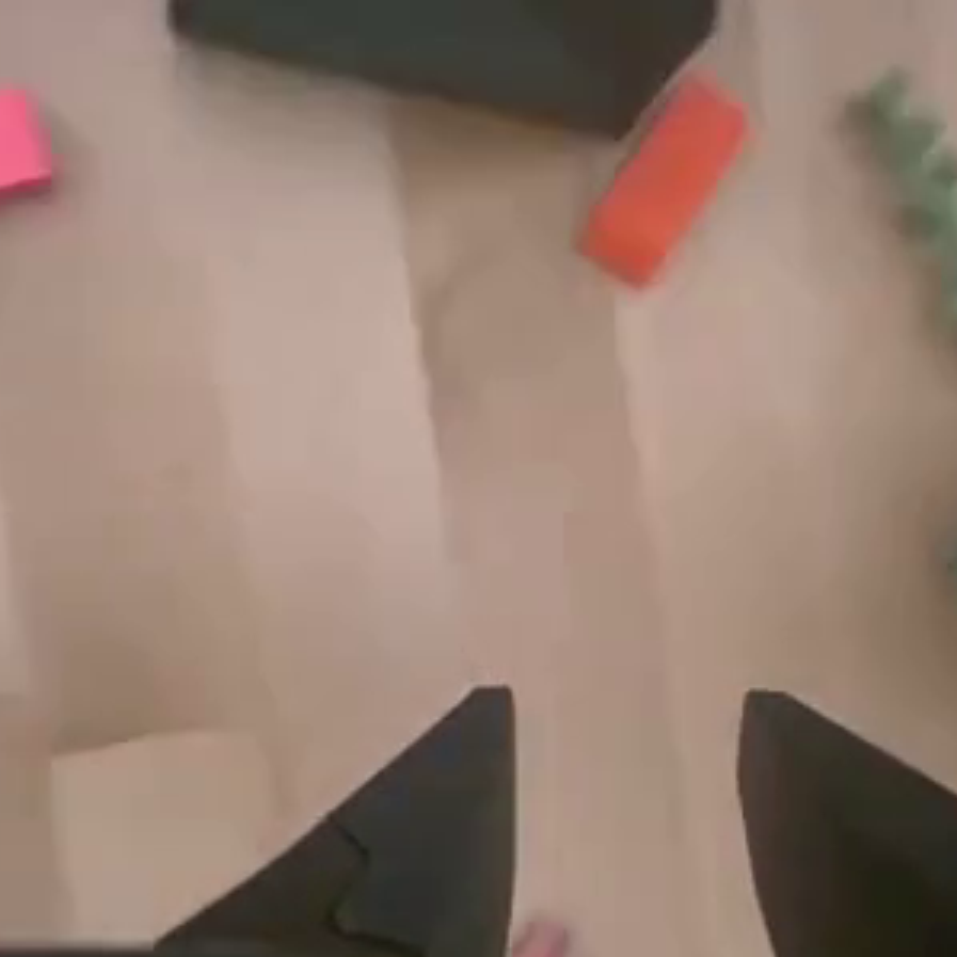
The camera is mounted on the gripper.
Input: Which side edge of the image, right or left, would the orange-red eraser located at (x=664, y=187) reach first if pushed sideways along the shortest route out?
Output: Right
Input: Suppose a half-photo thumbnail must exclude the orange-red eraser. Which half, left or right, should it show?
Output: Left
